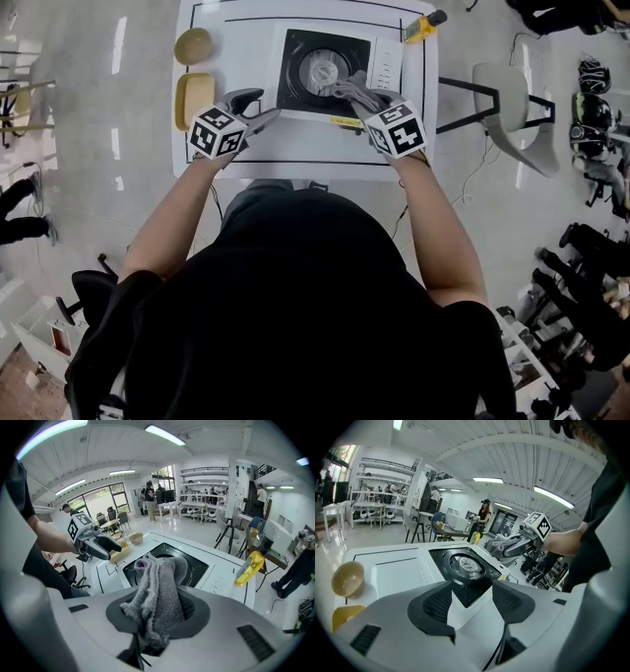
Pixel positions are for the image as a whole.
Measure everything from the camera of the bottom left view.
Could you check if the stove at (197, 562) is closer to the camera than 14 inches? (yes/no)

yes

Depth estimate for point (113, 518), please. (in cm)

247.0 centimeters

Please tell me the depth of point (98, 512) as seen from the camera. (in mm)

3587 millimeters

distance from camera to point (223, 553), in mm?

331 millimeters

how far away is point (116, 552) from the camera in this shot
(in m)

0.502 meters

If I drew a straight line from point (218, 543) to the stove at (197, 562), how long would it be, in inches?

55.4 inches

